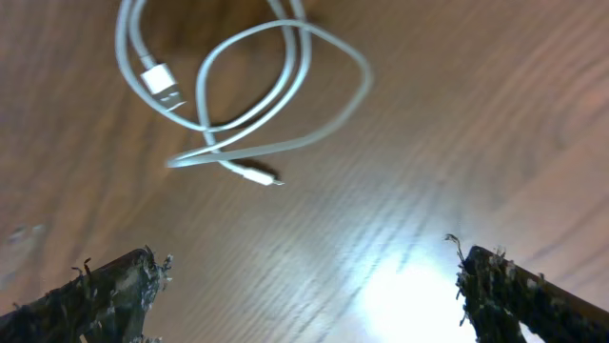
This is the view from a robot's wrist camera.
Operator: Is the target, the small white plug at x=252, y=174, left or right of where the fingers are?
A: right
B: left
Robot: B
Operator: Does the TCP fall short of the small white plug at x=252, y=174 after 0.05 metres along its heading?
A: Yes
B: No
Robot: A
